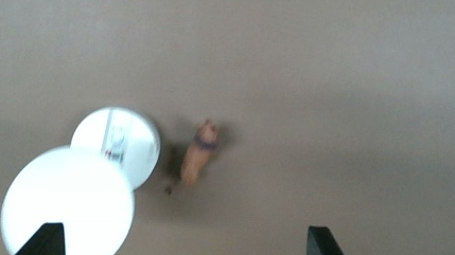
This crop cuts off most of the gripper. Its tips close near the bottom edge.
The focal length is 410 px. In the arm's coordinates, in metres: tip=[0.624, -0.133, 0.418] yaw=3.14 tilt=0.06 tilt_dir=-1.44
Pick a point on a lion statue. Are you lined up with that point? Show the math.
Lion statue: pixel (199, 153)
Where the gripper would land: (207, 136)
Error right in the picture ≈ -0.010 m
Error up in the picture ≈ -0.024 m
Picture right, in the arm's axes = (cos(yaw), sin(yaw)) = (cos(3.14), sin(3.14)) = (-1.000, 0.002)
Picture up, in the arm's axes = (-sin(yaw), cos(yaw)) = (-0.002, -1.000)
Move = error right × picture right + error up × picture up = -0.010 × (-1.000, 0.002) + (-0.024) × (-0.002, -1.000) = (0.010, 0.024) m
Goal = tip + move = (0.624, -0.133) + (0.010, 0.024) = (0.634, -0.109) m
Distance to move = √(0.010² + 0.024²) = 0.026 m
Lined up (within 0.02 m)? 0.026 ≥ 0.02, so no
